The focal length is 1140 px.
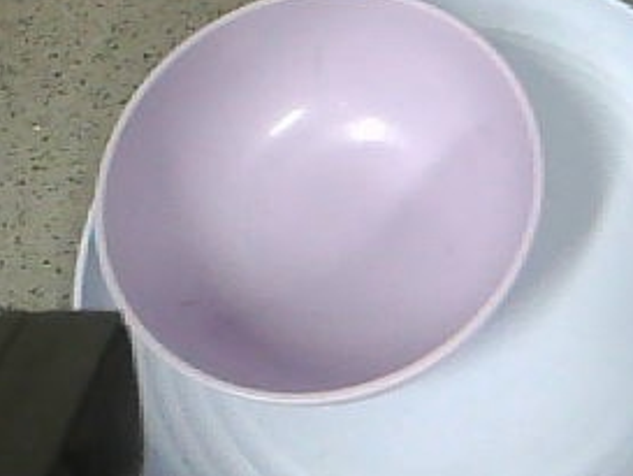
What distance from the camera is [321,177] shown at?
0.393 metres

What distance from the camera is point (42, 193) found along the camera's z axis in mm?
427

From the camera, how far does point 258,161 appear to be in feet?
1.282

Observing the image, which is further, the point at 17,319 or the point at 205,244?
the point at 205,244

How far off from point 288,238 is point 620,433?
0.399 feet

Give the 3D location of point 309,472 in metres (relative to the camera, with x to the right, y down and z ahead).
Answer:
(-0.001, 0.071, 0.369)

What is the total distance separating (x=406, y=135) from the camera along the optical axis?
390 mm

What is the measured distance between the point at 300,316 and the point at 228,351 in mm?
35

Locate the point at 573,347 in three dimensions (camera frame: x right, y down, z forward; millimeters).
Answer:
(81, 35, 366)

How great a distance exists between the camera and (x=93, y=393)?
0.103m

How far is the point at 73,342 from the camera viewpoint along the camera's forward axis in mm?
109

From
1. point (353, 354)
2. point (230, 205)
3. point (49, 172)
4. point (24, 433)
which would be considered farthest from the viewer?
point (49, 172)

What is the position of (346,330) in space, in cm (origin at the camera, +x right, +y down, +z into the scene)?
(1.0, 2.9, 36.8)

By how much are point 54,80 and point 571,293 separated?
0.210 m

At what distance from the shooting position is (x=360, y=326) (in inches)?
14.49

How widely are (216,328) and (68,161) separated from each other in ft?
0.356

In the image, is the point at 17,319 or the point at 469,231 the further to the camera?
the point at 469,231

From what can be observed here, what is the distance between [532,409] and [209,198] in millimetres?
122

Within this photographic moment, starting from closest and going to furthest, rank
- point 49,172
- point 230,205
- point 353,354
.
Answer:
point 353,354
point 230,205
point 49,172

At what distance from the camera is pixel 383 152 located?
0.393 meters

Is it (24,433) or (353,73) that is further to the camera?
(353,73)

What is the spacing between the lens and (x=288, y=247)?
0.385m

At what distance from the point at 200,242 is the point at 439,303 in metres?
0.078
